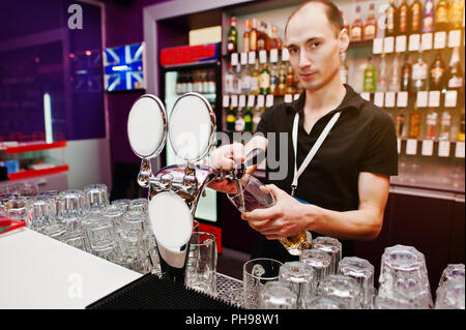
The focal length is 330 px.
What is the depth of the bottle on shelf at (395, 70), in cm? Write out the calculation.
Edges: (398, 53), (393, 91)
Actual span ≈ 36.4 cm
Span in pixels = √((398 - 393)² + (91 - 53)²) = 38 px
Depth = focal length × actual span / span in pixels = 330 × 36.4 / 38 = 316.1 cm
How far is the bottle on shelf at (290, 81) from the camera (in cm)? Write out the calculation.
Edges: (290, 65), (290, 94)
Actual span ≈ 31.5 cm
Span in pixels = 94 - 65 = 29 px
Depth = focal length × actual span / span in pixels = 330 × 31.5 / 29 = 358.4 cm
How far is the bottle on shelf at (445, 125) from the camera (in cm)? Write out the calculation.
Edges: (446, 110), (444, 140)
Actual span ≈ 26.5 cm
Span in pixels = √((446 - 444)² + (140 - 110)²) = 30 px
Depth = focal length × actual span / span in pixels = 330 × 26.5 / 30 = 291.5 cm
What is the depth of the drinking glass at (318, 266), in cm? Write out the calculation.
Edges: (304, 250), (324, 277)
Actual span ≈ 7.9 cm
Span in pixels = √((324 - 304)² + (277 - 250)²) = 34 px
Depth = focal length × actual span / span in pixels = 330 × 7.9 / 34 = 76.7 cm
